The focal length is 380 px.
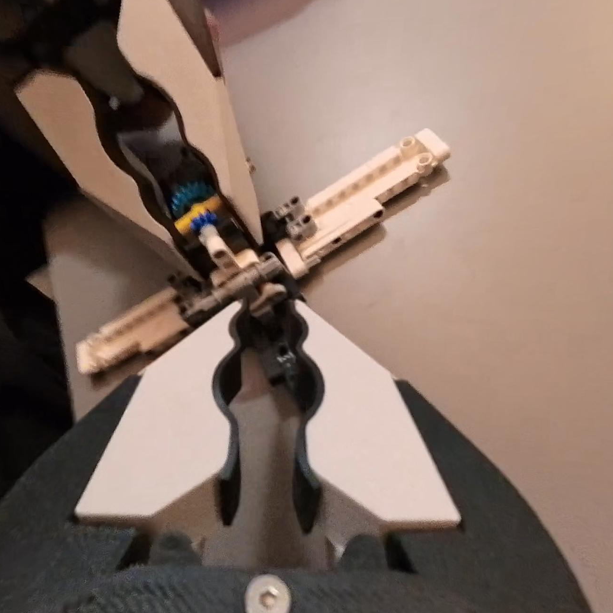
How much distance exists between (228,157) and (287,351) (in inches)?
3.53

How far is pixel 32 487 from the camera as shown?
0.200ft

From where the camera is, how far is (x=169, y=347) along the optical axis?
0.213 m

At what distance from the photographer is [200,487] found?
6.4cm

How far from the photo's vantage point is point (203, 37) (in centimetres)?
14.9

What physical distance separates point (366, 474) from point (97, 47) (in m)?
0.195

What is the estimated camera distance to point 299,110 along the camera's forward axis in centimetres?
25.3

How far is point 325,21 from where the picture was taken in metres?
0.273

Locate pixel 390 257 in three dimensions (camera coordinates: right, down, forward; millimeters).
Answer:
(41, -23, 202)

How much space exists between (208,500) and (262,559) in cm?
12.8

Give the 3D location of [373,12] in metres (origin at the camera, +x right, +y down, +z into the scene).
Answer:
(0.039, -0.184, 0.264)

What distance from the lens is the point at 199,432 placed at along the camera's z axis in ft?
0.246

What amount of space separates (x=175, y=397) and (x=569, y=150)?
21.1cm

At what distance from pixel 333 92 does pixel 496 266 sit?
14.8 centimetres

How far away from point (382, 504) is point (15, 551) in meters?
0.059

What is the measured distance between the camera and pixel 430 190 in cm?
21.0

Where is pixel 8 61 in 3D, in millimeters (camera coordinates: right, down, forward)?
(-116, -94, 145)

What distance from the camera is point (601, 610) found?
5.28 inches
